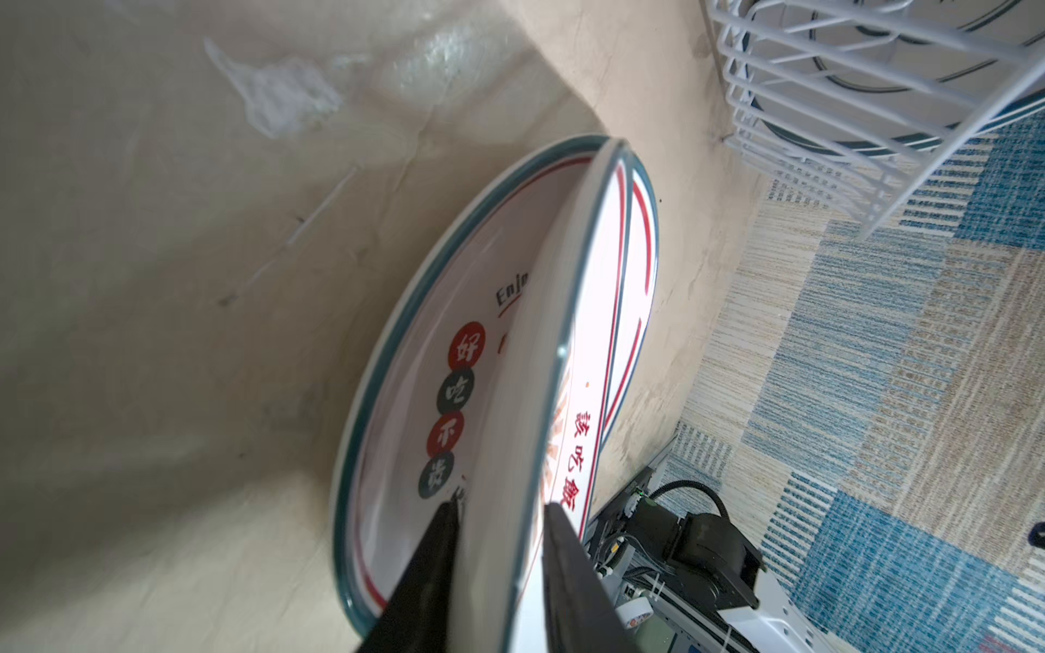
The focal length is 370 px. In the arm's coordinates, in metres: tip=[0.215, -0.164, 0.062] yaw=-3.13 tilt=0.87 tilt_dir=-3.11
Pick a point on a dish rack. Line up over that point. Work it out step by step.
Dish rack: pixel (741, 107)
Spot straight below the gripper: (417, 452)
Error right in the picture ≈ 0.280 m
Error up in the picture ≈ 0.099 m
Picture right, in the arm's axes = (cos(yaw), sin(yaw)) = (cos(-3.13), sin(-3.13)) = (-1.000, -0.012)
Picture up, in the arm's axes = (-sin(yaw), cos(yaw)) = (0.012, -1.000)
Move = error right × picture right + error up × picture up = 0.280 × (-1.000, -0.012) + 0.099 × (0.012, -1.000) = (-0.279, -0.102) m
New position = tip + move = (0.215, -0.164) + (-0.279, -0.102) = (-0.064, -0.266) m
Length of the move = √((-0.279)² + (-0.102)²) = 0.297 m
Lined up to begin with (within 0.02 m)? 0.297 ≥ 0.02, so no
